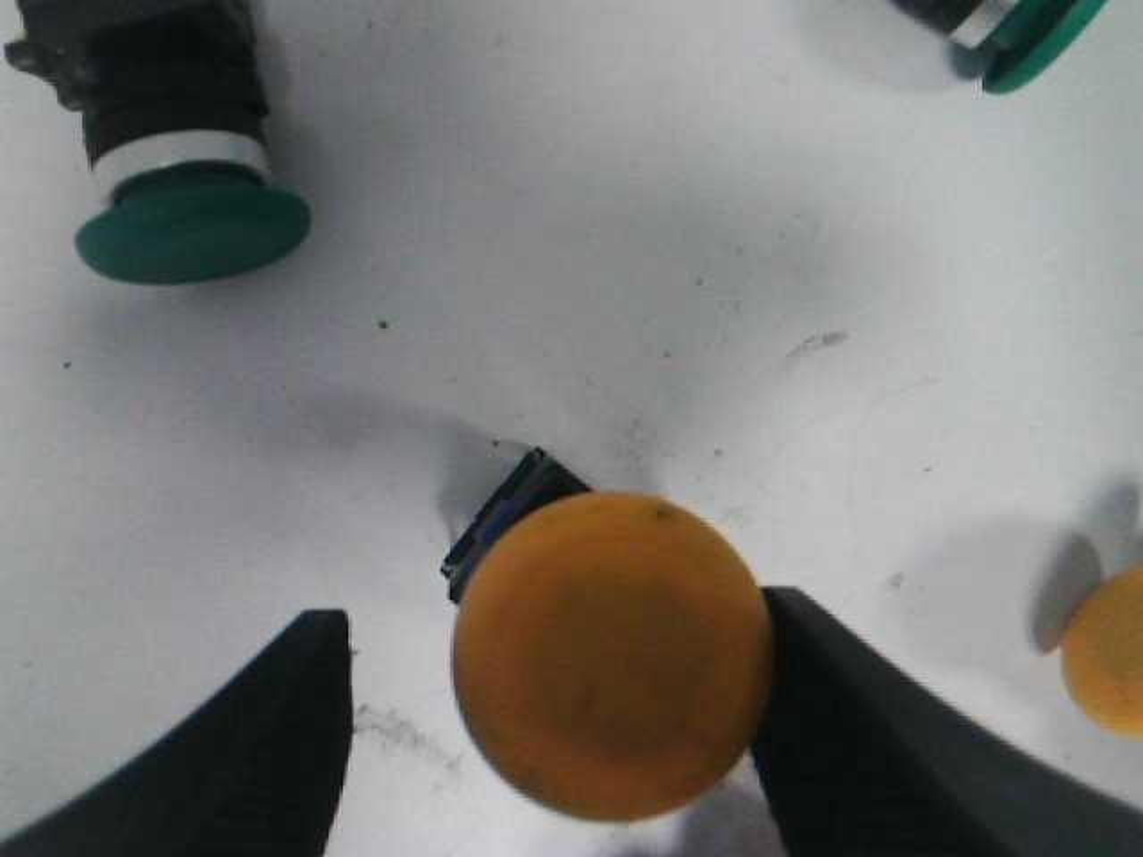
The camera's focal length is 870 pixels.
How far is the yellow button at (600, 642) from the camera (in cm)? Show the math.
Physical size ≈ 3.9 cm
Edge pixels: (538, 802), (658, 498)
Size in pixels = √((658 - 538)² + (802 - 498)²) = 327 px
Distance = focal length · physical size / size in pixels = 870 · 3.9 / 327 = 10.4 cm
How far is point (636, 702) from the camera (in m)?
0.103
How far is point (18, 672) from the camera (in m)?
0.179
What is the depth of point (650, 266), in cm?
18.7
